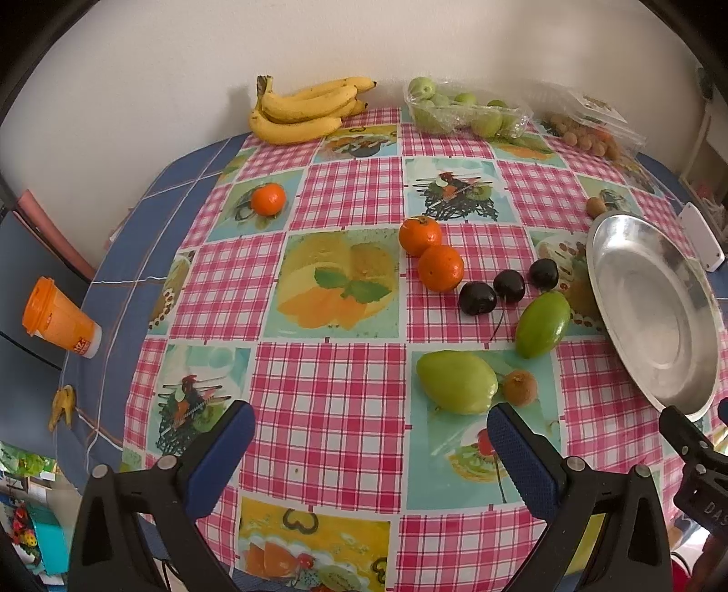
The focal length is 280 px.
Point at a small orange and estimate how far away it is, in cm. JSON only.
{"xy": [421, 233], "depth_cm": 22.0}
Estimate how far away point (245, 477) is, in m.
0.17
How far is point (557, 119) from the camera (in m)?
0.33
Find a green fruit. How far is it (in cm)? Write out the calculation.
Location: (461, 383)
Edges: (457, 350), (457, 413)
Apparent size = 413 - 350 = 63 px
True size ≈ 3.9 cm
Distance from the camera = focal length × true size / apparent size = 280 × 3.9 / 63 = 17.3 cm
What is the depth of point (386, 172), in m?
0.31
